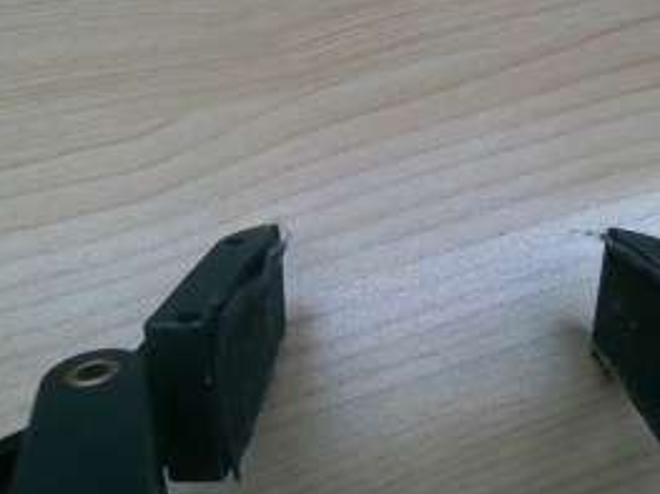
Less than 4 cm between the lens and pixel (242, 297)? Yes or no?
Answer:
No
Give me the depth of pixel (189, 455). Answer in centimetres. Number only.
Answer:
7.1
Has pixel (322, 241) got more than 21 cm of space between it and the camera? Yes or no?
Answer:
No
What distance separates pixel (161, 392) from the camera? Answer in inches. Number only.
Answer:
2.7
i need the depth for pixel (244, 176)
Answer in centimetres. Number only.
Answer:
13.0
